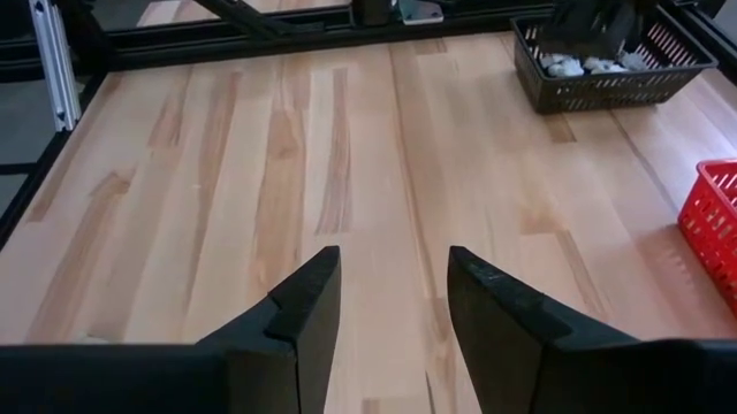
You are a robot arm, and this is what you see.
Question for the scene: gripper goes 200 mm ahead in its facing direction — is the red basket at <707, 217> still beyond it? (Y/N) N
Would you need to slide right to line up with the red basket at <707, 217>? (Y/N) Y
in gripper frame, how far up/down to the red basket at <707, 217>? down: 45 mm
